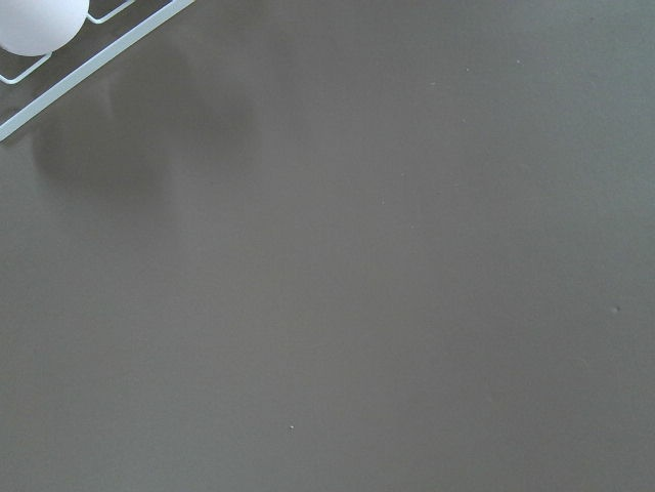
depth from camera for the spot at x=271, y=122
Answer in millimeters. Approximately 396 mm.
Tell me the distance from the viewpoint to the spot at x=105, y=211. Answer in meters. Approximately 0.392 m.
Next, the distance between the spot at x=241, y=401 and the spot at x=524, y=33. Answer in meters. Approximately 0.383 m.
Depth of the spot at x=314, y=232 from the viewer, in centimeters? Approximately 38.9 cm.
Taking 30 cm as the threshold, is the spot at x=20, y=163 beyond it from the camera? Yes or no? Yes.
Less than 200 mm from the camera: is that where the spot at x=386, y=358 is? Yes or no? No.
